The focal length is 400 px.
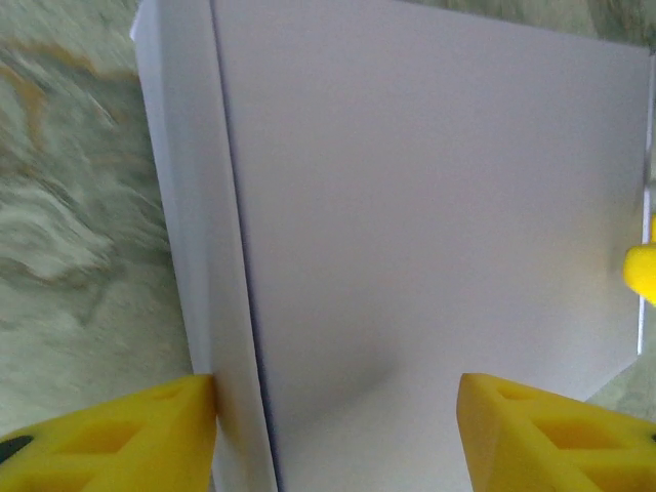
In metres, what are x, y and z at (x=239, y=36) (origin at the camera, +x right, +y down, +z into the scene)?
(-0.018, -0.041, 0.078)

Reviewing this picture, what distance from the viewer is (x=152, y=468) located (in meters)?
0.06

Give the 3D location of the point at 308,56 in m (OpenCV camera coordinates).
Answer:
(-0.005, -0.041, 0.087)

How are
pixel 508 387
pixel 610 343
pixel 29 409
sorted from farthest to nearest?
pixel 610 343
pixel 29 409
pixel 508 387

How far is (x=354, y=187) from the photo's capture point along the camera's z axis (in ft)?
0.31

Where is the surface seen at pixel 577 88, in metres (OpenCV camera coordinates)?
(0.091, -0.059, 0.148)

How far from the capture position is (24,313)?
98 mm

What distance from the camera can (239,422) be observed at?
0.09m

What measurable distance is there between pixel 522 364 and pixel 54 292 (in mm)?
143

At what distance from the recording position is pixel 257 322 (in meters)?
0.08

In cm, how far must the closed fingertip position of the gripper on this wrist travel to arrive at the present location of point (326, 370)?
0.7

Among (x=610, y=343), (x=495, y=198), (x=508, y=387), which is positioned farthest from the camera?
(x=610, y=343)

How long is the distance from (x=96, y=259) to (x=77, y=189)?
0.02 m

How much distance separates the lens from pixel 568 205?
15.2 cm

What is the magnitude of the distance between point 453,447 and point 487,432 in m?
0.05

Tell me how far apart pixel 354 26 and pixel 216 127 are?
4.3 centimetres

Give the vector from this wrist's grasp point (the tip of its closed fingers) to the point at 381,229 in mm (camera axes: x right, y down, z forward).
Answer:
(11, -39, 8)

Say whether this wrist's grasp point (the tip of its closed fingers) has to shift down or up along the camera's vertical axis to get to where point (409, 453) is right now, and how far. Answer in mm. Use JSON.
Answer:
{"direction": "down", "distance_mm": 20}

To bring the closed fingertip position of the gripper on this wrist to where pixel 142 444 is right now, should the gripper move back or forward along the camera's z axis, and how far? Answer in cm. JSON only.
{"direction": "back", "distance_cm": 3.1}

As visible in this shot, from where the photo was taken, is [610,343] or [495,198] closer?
[495,198]

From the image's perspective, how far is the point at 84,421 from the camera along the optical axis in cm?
6.9

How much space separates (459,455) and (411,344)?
0.04 metres

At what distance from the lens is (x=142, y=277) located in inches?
4.38

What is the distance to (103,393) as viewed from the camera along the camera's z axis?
0.358 ft

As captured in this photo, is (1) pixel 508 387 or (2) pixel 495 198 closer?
(1) pixel 508 387
